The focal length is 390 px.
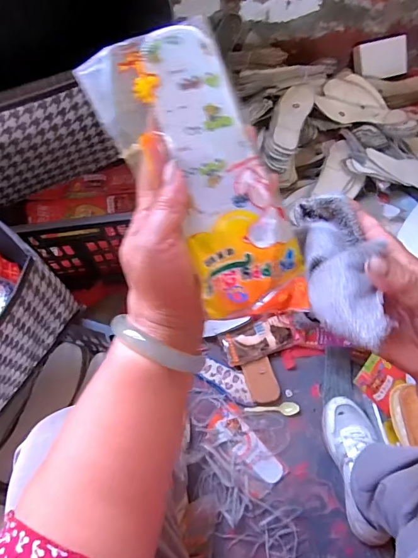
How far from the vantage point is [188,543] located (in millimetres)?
661

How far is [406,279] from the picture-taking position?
243 mm

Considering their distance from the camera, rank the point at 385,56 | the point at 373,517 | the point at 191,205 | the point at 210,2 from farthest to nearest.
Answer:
1. the point at 385,56
2. the point at 210,2
3. the point at 373,517
4. the point at 191,205

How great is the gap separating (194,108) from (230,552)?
28.93 inches

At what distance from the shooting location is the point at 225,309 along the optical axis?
0.277 metres

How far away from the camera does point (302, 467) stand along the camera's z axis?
2.469 feet

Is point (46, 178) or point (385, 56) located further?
point (385, 56)

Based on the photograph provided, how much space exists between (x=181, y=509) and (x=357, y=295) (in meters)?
0.605

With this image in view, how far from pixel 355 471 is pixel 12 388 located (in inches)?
21.46

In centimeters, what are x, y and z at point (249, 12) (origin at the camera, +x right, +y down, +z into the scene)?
(10.3, -67.2, 98.4)

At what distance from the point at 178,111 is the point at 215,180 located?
50 mm

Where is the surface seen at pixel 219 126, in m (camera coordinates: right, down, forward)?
(0.007, -0.103, 0.262)

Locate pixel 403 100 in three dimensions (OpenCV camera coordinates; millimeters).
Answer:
(578, -532, 1160)

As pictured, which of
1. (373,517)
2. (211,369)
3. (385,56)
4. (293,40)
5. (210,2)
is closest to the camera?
(373,517)

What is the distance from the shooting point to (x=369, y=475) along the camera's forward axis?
2.054 ft

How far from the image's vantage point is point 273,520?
70.0cm

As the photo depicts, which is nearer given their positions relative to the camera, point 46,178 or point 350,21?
point 46,178

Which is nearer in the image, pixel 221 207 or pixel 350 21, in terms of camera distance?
pixel 221 207

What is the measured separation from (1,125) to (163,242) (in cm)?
43.4

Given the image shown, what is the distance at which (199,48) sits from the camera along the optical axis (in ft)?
0.831

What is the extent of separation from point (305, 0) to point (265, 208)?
101.5 cm

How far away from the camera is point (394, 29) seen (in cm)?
119.5

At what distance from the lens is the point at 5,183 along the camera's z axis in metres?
0.622
